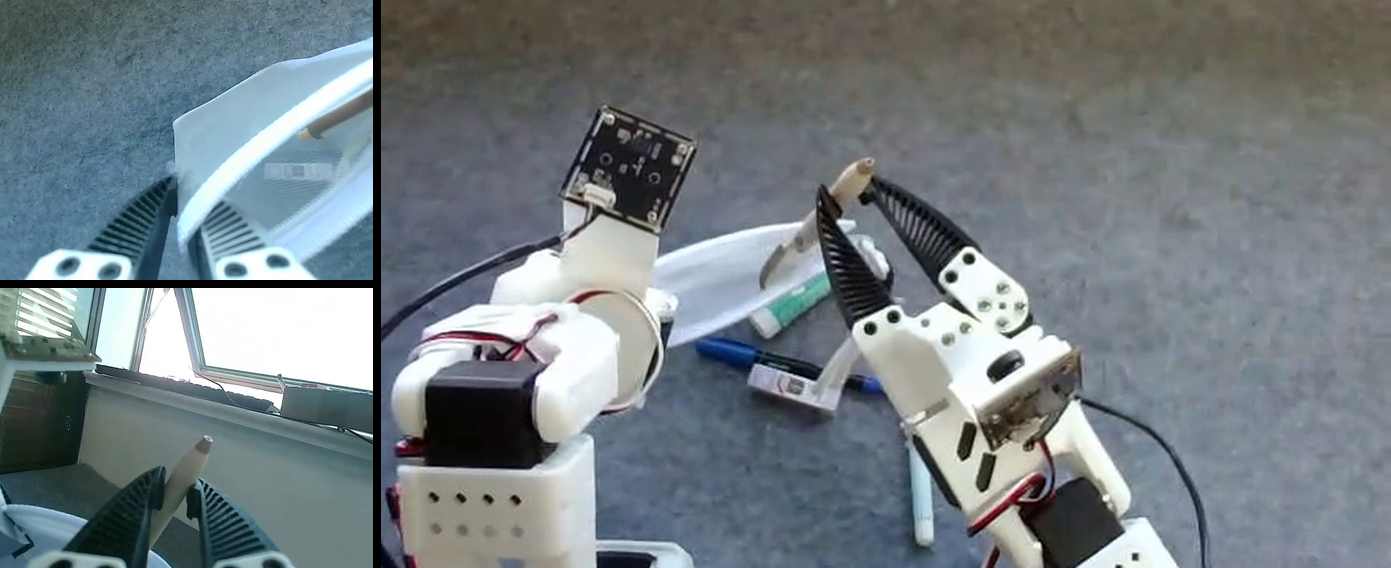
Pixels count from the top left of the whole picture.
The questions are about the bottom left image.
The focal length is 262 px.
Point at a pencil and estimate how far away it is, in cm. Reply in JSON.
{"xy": [186, 465], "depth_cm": 12.1}
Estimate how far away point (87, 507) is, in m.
0.53
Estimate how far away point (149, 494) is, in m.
0.11
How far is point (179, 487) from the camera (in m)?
0.12
